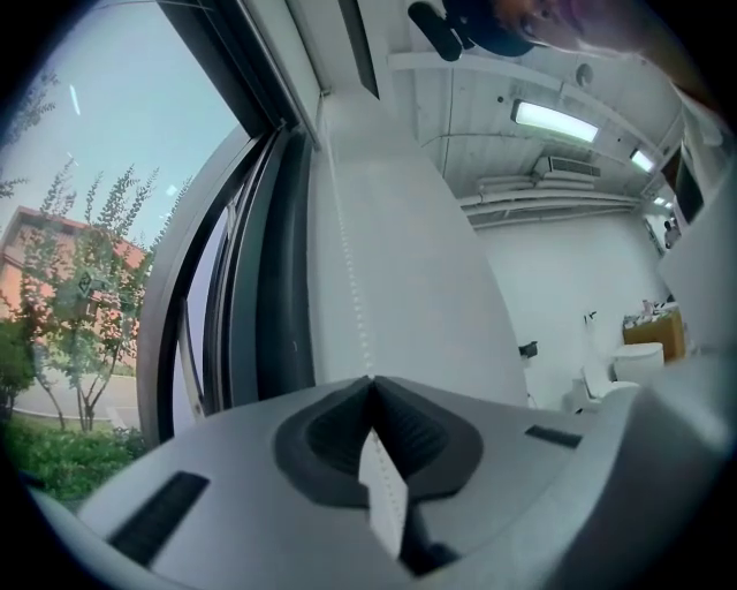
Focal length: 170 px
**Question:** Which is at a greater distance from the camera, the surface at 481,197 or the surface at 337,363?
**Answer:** the surface at 481,197

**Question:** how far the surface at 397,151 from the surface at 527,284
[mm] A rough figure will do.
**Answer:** 2089 millimetres

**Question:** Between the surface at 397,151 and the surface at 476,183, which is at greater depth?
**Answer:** the surface at 476,183

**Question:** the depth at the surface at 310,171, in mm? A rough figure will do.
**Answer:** 307 millimetres

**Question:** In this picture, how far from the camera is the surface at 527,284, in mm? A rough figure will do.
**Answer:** 1505 millimetres

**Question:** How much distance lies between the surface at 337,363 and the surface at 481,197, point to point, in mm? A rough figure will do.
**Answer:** 1962 millimetres

